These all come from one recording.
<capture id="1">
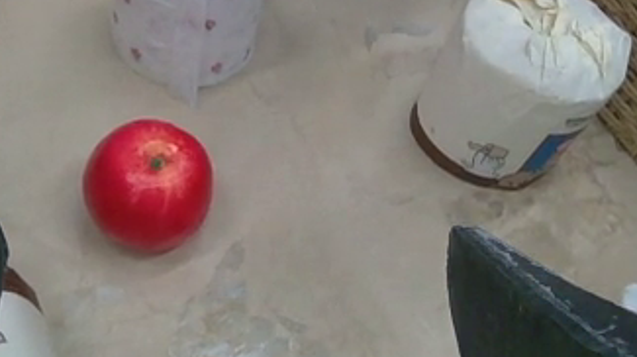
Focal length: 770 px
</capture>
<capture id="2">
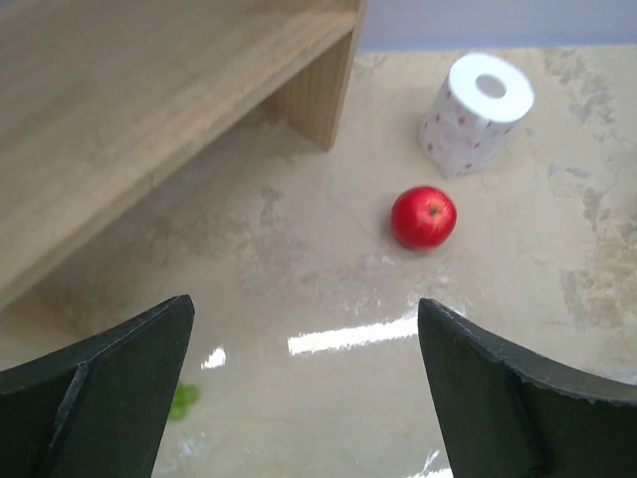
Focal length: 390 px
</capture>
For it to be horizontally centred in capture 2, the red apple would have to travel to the left.
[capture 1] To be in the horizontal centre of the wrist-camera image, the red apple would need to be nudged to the right.
